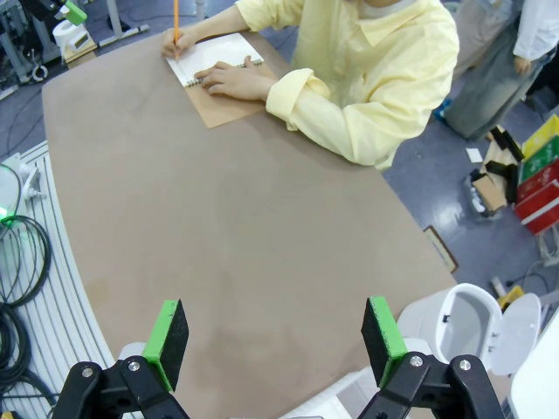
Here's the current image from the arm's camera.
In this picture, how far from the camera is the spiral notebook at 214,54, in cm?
It's 70.0cm away.
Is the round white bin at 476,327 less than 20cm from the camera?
nope
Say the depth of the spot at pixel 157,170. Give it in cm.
It's about 55.7cm away.
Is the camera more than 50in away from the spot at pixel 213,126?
nope
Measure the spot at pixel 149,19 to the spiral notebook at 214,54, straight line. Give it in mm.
Close to 2010mm.
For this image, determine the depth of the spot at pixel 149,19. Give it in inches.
It's roughly 80.7in from the lens.
